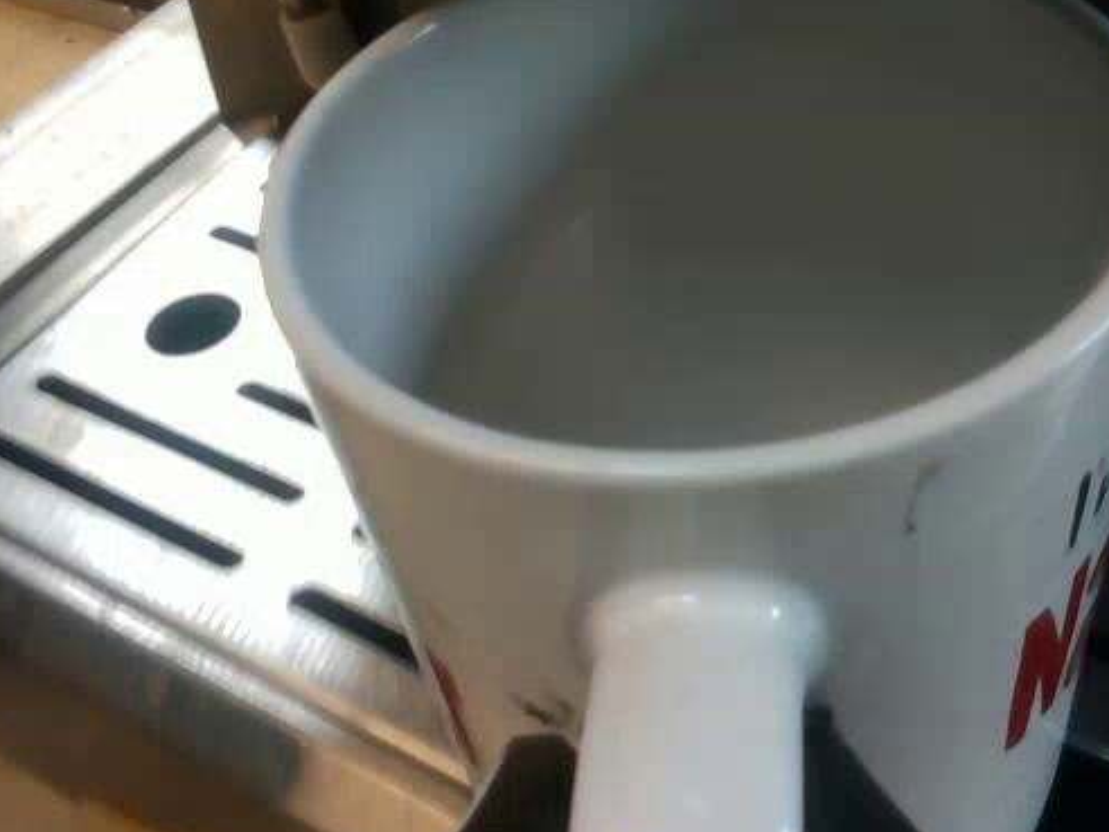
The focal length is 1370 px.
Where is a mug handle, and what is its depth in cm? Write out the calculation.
Position in the image: (686, 821)
Edges: (573, 794), (802, 812)
Size in pixels = sqrt((802 - 573)^2 + (812 - 794)^2) = 230 px
Physical size: about 1.6 cm
Depth = focal length * physical size / size in pixels = 1370 * 1.6 / 230 = 9.5 cm
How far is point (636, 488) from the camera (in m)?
0.102
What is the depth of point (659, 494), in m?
0.102
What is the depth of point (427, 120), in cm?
15.4
